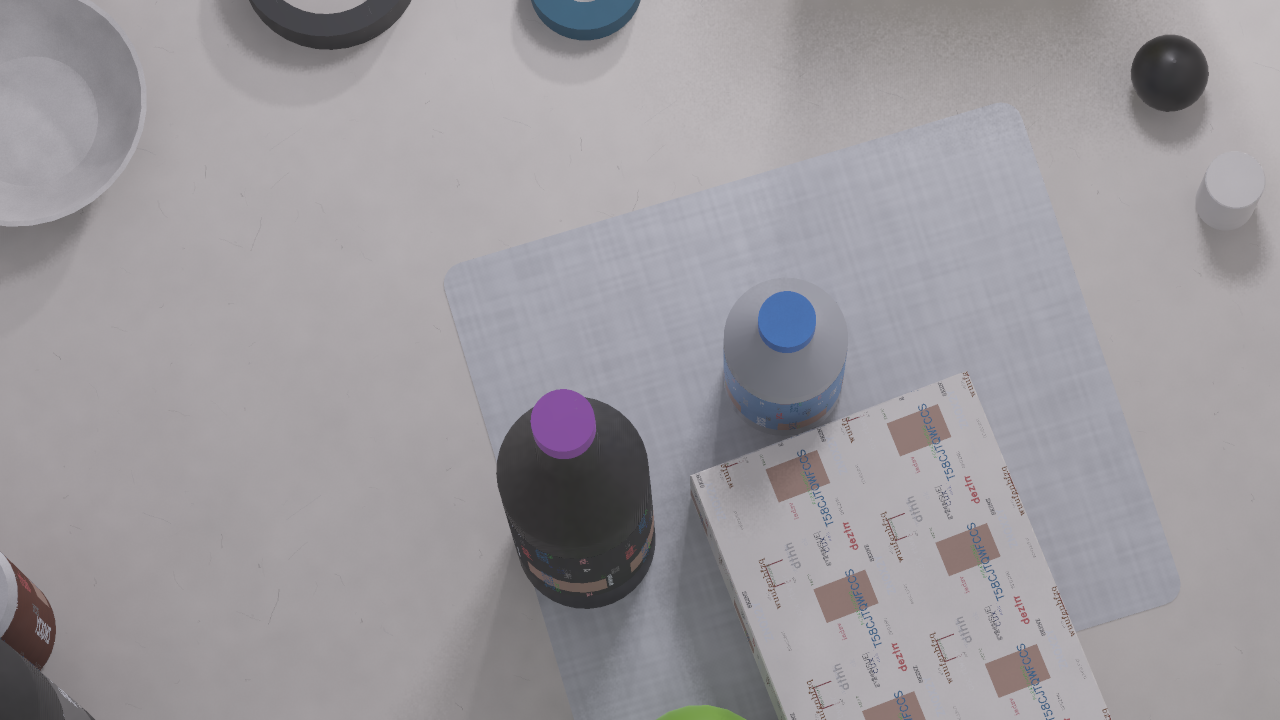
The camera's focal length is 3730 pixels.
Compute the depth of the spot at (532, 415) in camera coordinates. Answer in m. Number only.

1.74

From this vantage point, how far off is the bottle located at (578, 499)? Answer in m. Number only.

1.81

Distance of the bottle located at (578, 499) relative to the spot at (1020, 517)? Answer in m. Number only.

0.28

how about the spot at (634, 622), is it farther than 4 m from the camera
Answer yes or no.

No

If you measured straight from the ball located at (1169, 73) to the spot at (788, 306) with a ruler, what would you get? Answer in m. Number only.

0.28

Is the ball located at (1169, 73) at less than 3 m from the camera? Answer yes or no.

Yes

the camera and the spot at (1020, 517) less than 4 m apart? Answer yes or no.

Yes

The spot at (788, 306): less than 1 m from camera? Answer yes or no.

No

